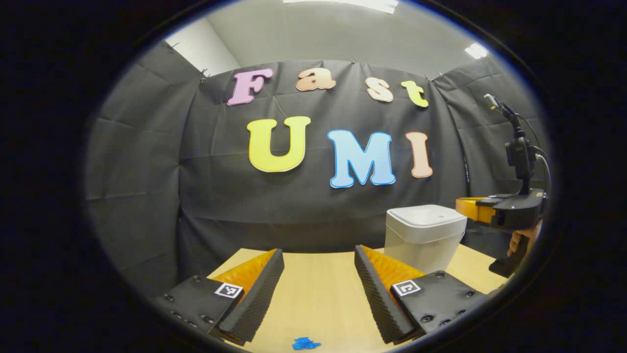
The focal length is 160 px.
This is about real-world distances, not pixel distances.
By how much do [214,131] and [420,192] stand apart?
137.6 cm

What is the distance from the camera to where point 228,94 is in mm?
840

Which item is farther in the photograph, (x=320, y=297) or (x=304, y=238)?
(x=304, y=238)

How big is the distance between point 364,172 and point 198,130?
1142 mm

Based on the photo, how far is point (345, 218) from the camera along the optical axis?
2.617 feet

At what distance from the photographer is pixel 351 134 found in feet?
2.69

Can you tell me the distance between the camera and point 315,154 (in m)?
0.81

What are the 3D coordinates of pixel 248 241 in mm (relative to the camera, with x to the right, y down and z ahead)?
(-383, 401, 808)

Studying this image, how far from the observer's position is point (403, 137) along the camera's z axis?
0.82 m

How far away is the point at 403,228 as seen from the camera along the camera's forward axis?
0.36 meters

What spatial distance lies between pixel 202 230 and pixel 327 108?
1.20m

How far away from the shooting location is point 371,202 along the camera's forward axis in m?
0.80

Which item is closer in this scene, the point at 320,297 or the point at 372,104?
the point at 320,297

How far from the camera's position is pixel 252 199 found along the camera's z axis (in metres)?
0.81

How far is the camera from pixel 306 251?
80.2cm

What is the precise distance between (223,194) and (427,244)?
98.4cm

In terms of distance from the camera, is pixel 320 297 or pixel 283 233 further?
pixel 283 233

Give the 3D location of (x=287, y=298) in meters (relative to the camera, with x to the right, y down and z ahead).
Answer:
(-0.086, 0.451, 0.387)

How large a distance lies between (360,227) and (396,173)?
1.326 feet

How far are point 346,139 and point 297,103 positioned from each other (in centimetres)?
39.3

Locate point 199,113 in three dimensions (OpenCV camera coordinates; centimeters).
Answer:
(-85.2, -58.2, 83.5)
